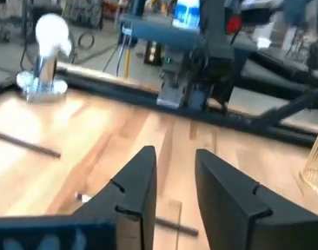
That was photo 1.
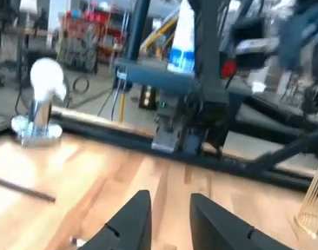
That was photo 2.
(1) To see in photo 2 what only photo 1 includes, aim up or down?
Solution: down
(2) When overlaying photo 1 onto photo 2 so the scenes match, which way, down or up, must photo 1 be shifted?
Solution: down
